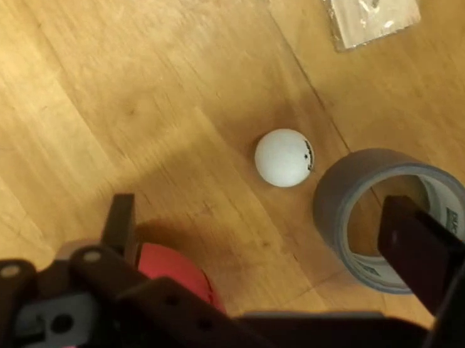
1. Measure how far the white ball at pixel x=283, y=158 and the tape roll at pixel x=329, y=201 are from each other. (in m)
0.044
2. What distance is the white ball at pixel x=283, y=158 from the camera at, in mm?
306
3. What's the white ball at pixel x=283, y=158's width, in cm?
4.0
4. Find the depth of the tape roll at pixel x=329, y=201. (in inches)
12.2
